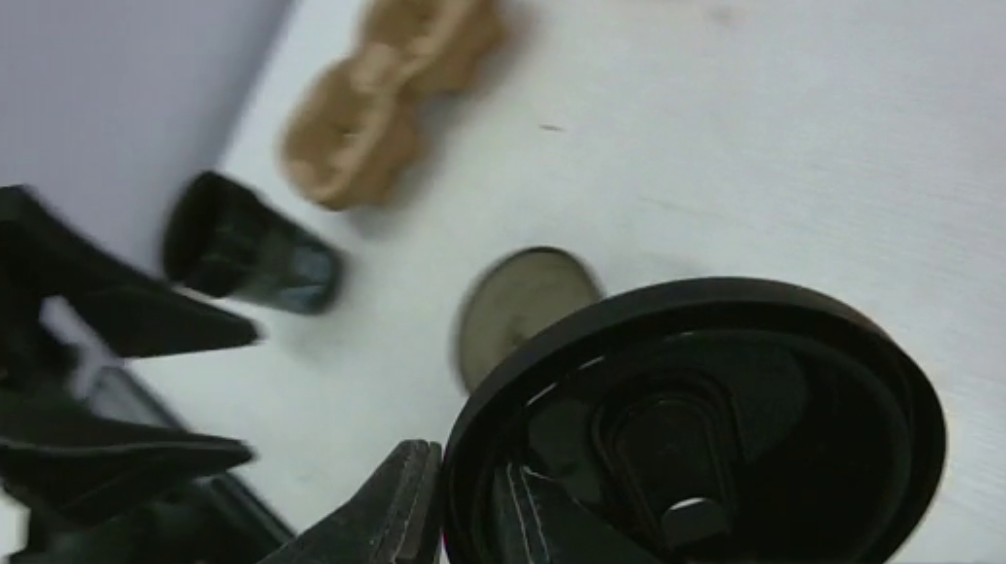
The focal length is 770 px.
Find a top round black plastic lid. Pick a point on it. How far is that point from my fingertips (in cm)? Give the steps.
Where the fingertips would meet: at (455, 428), depth ≈ 14.9 cm
Top round black plastic lid: at (732, 421), depth ≈ 14.4 cm
Ahead = object depth - fingertip depth = 14.4 - 14.9 = -0.5 cm
Right of the fingertips ≈ 5.2 cm
Down from the fingertips ≈ -0.2 cm
Total distance = √(ahead² + right² + down²) = √((-0.5)² + 5.2² + (-0.2)²) = 5.2 cm
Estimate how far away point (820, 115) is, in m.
0.415
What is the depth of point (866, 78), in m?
0.405
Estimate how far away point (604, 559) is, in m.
0.085
